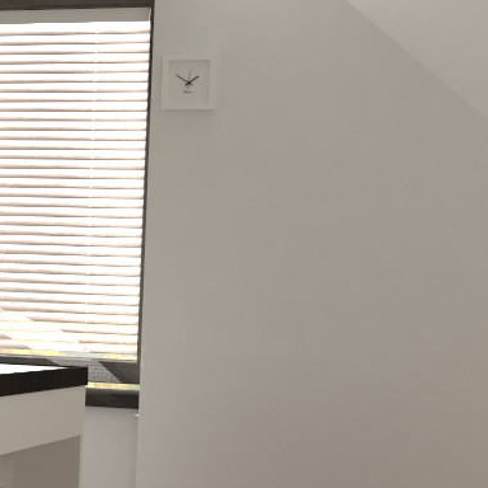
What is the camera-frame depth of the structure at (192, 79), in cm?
369.4
